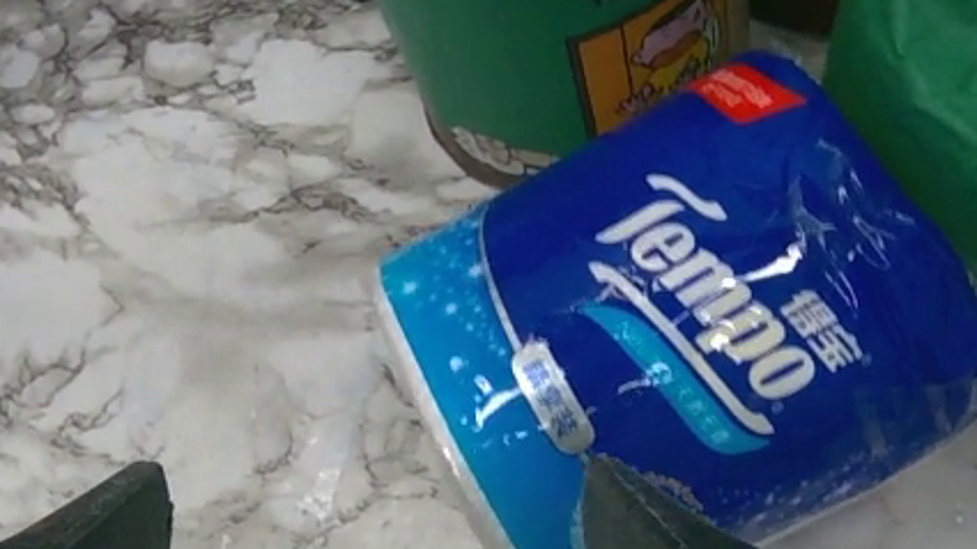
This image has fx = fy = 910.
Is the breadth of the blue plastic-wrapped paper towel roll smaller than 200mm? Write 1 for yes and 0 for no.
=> 1
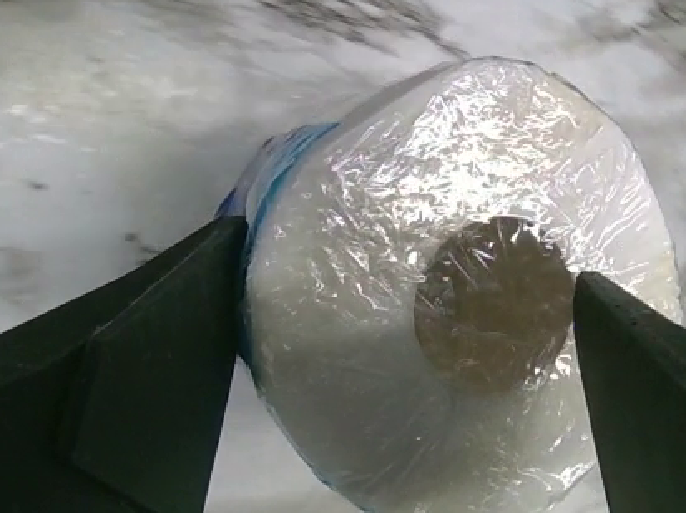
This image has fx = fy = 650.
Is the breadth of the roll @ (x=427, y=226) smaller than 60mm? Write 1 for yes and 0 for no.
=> 0
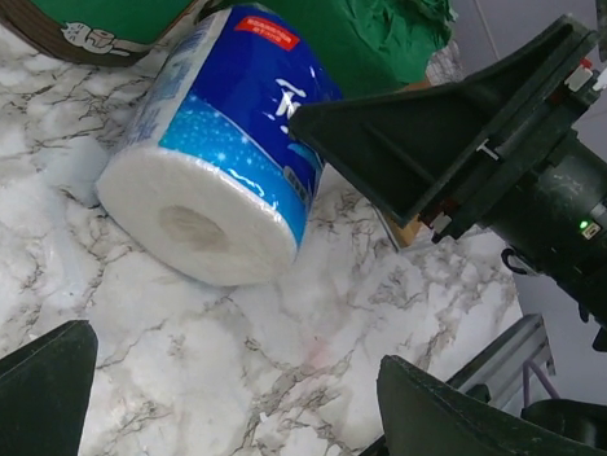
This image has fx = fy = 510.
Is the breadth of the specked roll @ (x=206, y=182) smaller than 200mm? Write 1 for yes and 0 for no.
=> 1
